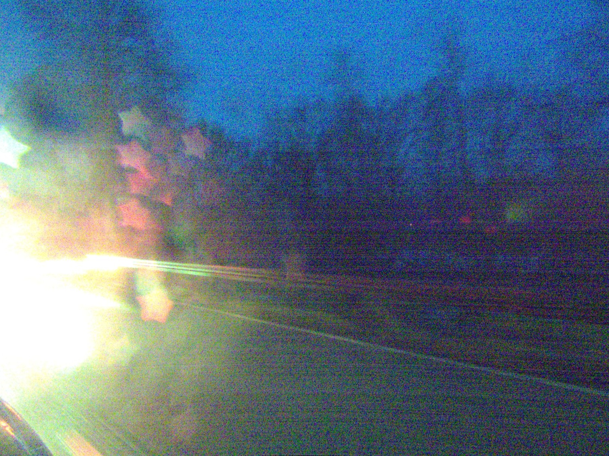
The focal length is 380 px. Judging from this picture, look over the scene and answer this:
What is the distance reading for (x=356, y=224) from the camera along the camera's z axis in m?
37.3

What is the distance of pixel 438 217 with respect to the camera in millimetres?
52661

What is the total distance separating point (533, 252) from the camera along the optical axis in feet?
90.6

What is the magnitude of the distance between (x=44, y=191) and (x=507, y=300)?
57990 mm

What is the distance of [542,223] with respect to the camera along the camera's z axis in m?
22.7

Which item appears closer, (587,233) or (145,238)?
(587,233)

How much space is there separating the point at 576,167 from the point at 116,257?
27082 mm

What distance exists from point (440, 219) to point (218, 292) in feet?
138

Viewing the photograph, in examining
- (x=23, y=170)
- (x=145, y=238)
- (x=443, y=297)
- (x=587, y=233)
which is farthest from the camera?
(x=145, y=238)

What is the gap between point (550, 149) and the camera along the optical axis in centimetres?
3111

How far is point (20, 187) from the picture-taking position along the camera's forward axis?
36204 millimetres

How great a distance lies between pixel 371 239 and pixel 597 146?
59.4 feet

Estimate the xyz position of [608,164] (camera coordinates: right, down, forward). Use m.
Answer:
(19.60, -3.98, 24.26)

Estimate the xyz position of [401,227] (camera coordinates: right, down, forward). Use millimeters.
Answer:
(14076, -5, 55004)

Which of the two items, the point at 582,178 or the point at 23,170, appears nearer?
the point at 582,178

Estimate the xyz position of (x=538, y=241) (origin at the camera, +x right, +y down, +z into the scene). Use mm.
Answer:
(15089, 876, 24277)

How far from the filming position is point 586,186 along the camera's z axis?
21093 millimetres

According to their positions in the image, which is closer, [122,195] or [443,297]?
[443,297]

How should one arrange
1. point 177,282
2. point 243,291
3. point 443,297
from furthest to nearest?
point 443,297 → point 243,291 → point 177,282

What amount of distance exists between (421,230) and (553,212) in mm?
24168

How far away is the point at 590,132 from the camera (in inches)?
925

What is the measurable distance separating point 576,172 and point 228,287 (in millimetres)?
20696

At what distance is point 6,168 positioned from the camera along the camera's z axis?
3371 centimetres
